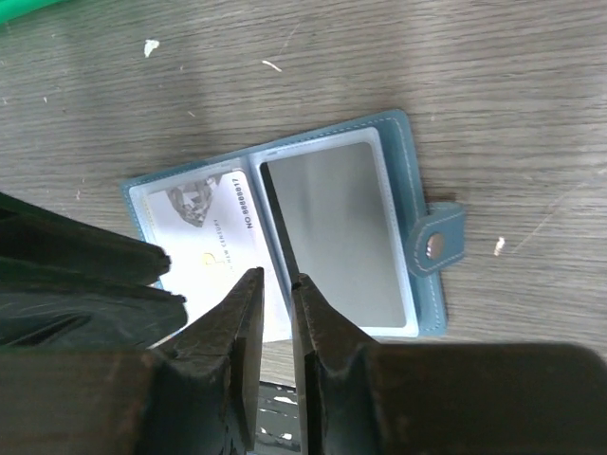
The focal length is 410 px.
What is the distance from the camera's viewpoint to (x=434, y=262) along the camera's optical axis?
5.76 inches

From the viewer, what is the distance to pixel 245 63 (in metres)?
0.184

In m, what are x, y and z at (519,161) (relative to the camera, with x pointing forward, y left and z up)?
(0.161, -0.083, 0.025)

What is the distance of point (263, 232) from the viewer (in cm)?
19.3

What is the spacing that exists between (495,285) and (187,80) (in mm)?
170

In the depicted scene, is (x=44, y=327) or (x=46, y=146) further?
(x=46, y=146)

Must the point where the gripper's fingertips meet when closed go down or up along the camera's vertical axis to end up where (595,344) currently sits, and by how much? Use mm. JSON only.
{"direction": "down", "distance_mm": 29}

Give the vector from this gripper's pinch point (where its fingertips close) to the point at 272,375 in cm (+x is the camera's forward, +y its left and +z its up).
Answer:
(9.2, 0.8, -6.8)

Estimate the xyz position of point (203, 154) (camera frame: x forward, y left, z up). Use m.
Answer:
(0.207, 0.051, 0.037)

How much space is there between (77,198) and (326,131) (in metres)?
0.166

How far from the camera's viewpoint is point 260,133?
0.193 metres

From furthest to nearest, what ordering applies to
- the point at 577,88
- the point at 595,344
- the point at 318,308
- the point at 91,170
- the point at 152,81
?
1. the point at 91,170
2. the point at 152,81
3. the point at 595,344
4. the point at 577,88
5. the point at 318,308

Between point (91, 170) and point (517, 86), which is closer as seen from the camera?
point (517, 86)

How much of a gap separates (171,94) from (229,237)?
0.254ft

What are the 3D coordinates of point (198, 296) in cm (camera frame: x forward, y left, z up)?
(21.9, 5.7, -3.7)

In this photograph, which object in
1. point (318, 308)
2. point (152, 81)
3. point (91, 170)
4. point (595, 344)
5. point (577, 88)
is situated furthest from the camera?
point (91, 170)

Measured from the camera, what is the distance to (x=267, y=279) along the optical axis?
20.0cm

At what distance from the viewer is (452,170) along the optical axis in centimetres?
17.0

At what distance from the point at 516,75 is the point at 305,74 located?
0.081 metres

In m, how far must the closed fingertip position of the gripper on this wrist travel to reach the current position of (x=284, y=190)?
0.053

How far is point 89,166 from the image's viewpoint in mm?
235

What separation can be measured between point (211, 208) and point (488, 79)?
0.424ft

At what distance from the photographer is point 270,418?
0.253 metres

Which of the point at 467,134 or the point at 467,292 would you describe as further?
the point at 467,292

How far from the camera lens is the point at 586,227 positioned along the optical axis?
0.161 metres

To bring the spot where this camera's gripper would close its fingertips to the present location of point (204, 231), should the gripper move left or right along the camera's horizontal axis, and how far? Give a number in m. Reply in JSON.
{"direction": "left", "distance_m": 0.039}
